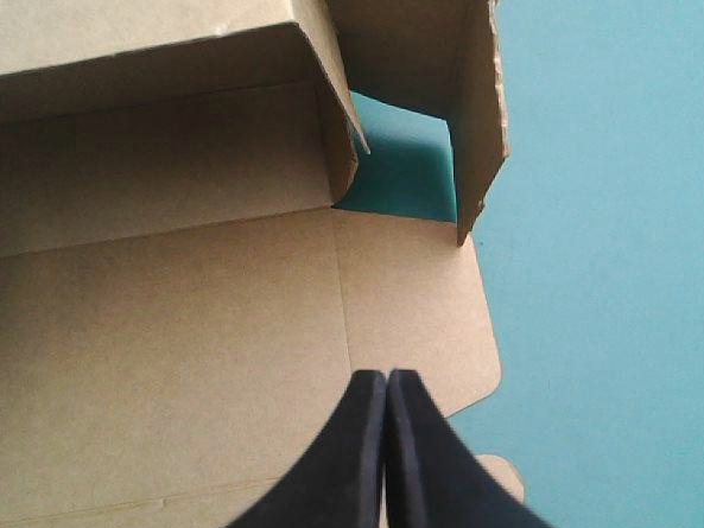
Is the box at (194, 307) positioned less than 700 millimetres from the arm's fingertips? yes
